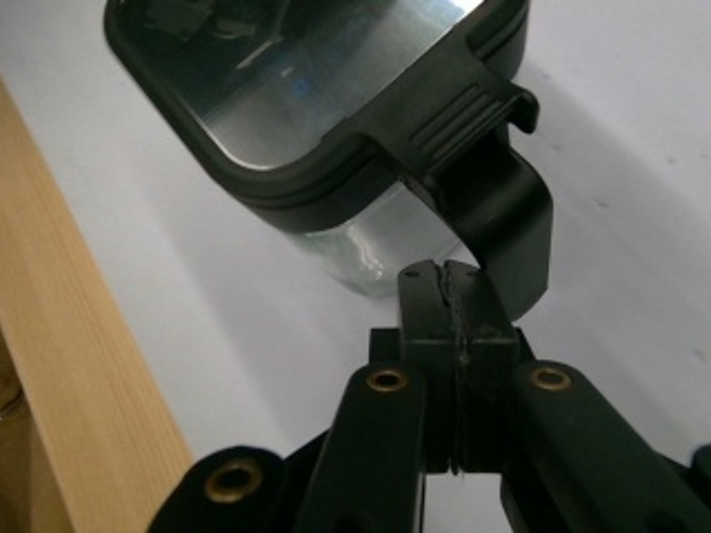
Q1. how far away is the point at (574, 391) from the point at (705, 109)
In cm, please. No need to be exact. Format: JSON
A1. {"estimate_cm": 14}

Q2. What distance is the point at (516, 483) from the camera at (cm)? No need to be exact. Format: JSON
A2. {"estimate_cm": 7}

Q3. Please identify which of the point at (74, 467) and the point at (292, 394) is nearest the camera. Format: JSON
A3. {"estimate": "point at (292, 394)"}

Q4. Which is nearer to us in this shot, the point at (705, 109) or the point at (574, 391)? Format: JSON
A4. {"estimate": "point at (574, 391)"}

Q5. Depth comparison between the point at (103, 174) and the point at (489, 98): which is farther? Format: JSON
A5. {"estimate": "point at (103, 174)"}

